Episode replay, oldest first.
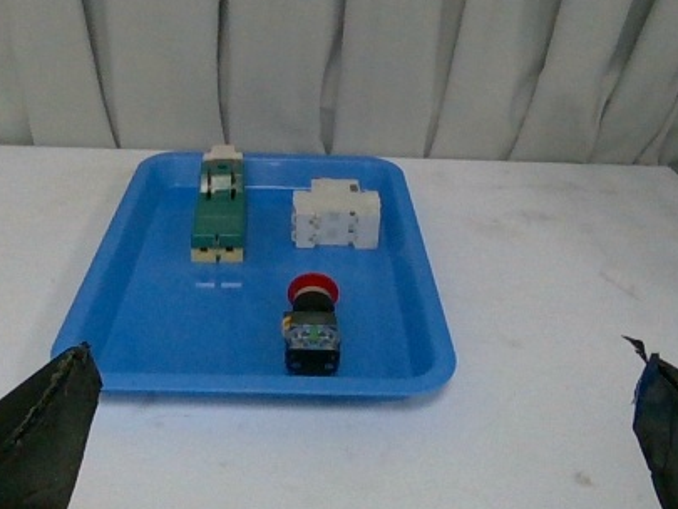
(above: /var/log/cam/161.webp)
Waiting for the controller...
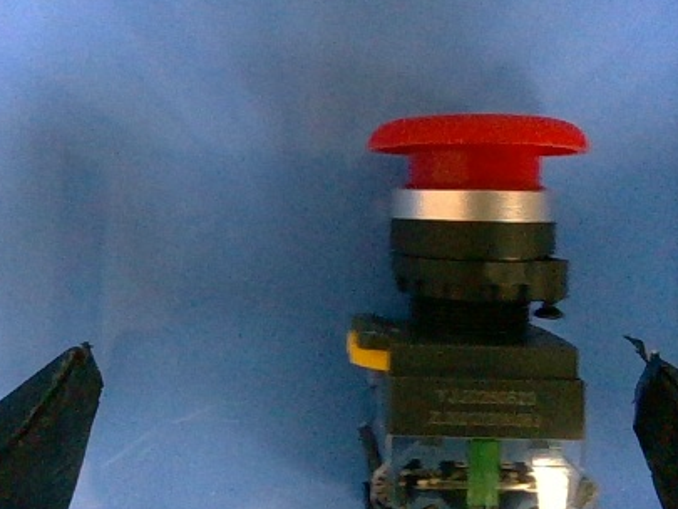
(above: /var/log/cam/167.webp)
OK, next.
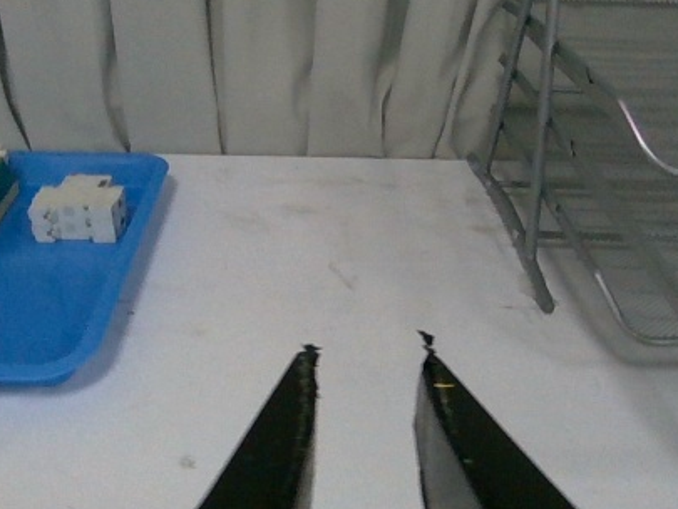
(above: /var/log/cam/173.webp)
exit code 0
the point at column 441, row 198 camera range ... 69 centimetres.
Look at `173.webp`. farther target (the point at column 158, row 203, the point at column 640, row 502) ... The point at column 158, row 203.
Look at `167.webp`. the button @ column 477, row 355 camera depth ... 11 centimetres.
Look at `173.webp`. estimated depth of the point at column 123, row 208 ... 59 centimetres.
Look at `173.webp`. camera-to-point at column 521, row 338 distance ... 52 centimetres.
